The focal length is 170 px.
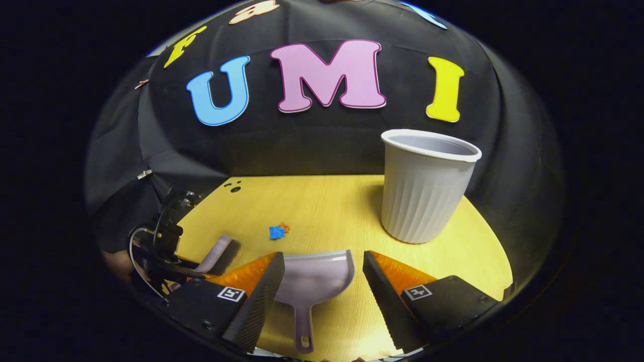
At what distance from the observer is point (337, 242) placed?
360 mm

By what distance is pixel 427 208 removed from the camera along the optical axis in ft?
0.80

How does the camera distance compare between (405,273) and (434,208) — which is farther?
(434,208)

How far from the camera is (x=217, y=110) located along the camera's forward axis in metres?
0.48

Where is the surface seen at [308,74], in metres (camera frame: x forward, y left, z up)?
(0.401, 0.045, 0.408)

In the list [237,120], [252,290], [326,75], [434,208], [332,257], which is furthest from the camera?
[237,120]

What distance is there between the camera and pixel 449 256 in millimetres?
247

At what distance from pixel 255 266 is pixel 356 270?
0.24m

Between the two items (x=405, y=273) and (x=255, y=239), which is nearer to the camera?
(x=405, y=273)

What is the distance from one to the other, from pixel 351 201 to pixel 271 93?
0.51 m

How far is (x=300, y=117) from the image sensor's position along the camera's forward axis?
51.7 cm

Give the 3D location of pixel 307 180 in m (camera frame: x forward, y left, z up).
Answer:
(0.671, 0.063, 0.020)

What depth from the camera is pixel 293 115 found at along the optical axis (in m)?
0.51

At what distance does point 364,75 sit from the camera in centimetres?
38.8

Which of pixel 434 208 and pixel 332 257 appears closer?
pixel 434 208

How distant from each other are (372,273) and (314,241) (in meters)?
0.28

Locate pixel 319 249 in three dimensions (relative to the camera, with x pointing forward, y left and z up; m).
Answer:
(0.346, 0.008, -0.169)

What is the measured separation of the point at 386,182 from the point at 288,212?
0.999 ft

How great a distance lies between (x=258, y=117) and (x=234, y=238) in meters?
0.48

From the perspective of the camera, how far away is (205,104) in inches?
17.67

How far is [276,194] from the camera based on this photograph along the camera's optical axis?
59.1cm

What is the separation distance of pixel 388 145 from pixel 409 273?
25.5 centimetres

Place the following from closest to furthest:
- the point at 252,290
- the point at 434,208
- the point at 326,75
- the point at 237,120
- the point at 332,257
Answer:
the point at 252,290 < the point at 434,208 < the point at 332,257 < the point at 326,75 < the point at 237,120
